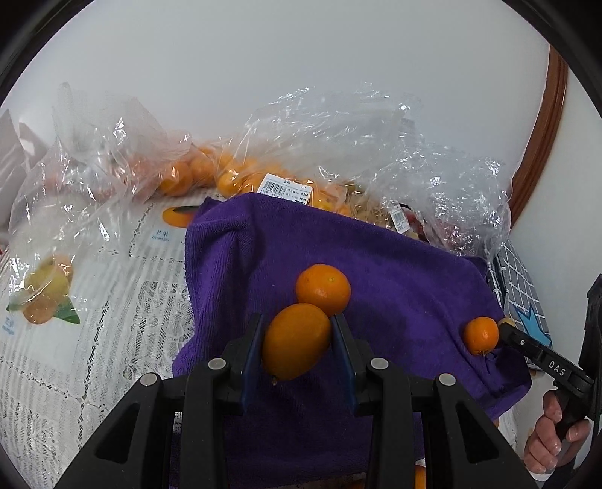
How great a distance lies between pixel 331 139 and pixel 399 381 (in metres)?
0.300

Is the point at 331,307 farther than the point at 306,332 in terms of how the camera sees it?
Yes

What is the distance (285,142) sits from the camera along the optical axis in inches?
10.49

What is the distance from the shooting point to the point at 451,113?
304 millimetres

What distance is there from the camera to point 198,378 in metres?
0.068

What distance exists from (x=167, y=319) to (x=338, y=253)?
0.167 metres

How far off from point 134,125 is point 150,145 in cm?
2.9

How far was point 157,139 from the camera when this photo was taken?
0.582ft

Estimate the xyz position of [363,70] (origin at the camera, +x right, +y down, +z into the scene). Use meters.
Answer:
(0.101, -0.291, 0.253)

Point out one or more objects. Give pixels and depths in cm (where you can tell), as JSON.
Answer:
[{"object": "lace tablecloth", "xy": [94, 320]}, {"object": "oval orange fruit", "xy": [295, 340], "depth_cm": 10.4}, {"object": "purple towel", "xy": [395, 263], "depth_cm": 25.0}]

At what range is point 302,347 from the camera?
0.339 feet

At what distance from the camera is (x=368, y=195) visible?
0.291 metres

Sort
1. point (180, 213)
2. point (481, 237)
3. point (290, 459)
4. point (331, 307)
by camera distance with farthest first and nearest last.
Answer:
point (481, 237) → point (180, 213) → point (331, 307) → point (290, 459)

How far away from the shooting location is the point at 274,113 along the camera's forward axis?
25.1 centimetres

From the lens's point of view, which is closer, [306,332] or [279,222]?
[306,332]

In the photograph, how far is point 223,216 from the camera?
0.162m

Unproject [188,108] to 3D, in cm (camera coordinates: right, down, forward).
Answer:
(-15.7, -22.0, 25.3)

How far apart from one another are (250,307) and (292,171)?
0.182 meters
